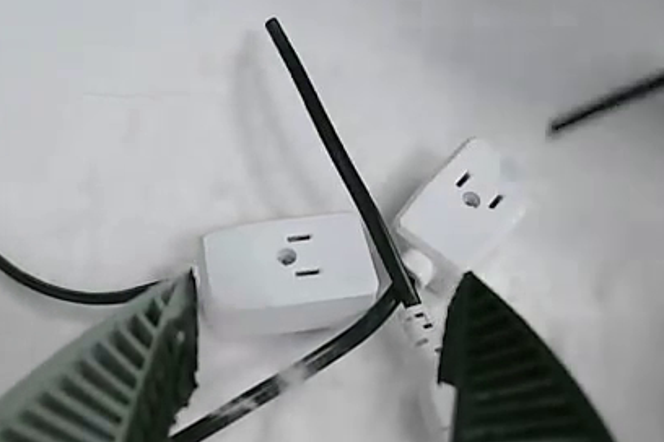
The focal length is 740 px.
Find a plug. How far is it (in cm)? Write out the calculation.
Location: (288, 273)
Edge pixels: (281, 219), (293, 331)
Size in pixels = sqrt((293 - 281)^2 + (331 - 219)^2) = 113 px
Actual size: about 3.0 cm
Depth = focal length * actual size / size in pixels = 740 * 3.0 / 113 = 19.6 cm
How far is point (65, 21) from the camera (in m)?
0.265
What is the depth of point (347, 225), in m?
0.202
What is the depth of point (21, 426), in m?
0.091
